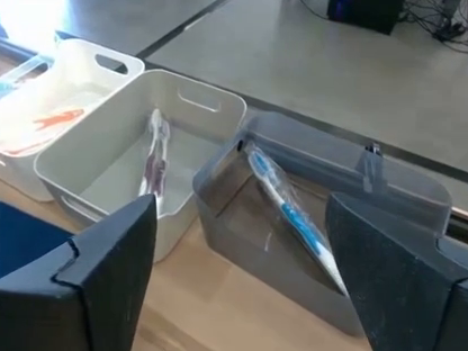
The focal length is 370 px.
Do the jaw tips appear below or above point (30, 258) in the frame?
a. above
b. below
a. above
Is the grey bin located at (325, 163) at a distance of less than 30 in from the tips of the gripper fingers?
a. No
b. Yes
b. Yes
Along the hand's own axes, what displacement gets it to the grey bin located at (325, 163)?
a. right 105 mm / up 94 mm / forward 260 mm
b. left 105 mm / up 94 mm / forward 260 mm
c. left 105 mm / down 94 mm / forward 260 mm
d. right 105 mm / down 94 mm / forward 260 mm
d. right 105 mm / down 94 mm / forward 260 mm
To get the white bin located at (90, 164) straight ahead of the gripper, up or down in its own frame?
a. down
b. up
a. down
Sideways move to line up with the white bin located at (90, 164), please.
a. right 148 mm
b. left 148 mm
b. left 148 mm
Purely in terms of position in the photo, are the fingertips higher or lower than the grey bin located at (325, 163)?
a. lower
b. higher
a. lower
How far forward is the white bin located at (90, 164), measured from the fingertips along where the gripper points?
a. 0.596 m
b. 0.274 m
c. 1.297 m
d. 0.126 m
b. 0.274 m
